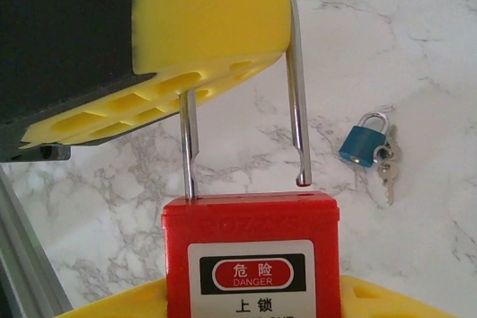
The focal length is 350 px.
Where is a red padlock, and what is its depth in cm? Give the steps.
Position in the image: (251, 220)
Edge pixels: (165, 234), (337, 229)
Size in the image = sqrt((337 - 165)^2 + (234 - 229)^2) = 172 px
True size ≈ 3.6 cm
Distance = focal length * true size / size in the image = 350 * 3.6 / 172 = 7.3 cm
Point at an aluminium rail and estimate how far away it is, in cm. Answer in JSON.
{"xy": [2, 229], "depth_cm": 35.5}
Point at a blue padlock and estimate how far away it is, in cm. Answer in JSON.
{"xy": [364, 141], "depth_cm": 24.5}
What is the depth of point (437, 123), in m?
0.244
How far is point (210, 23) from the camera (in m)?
0.062
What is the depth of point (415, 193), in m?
0.227
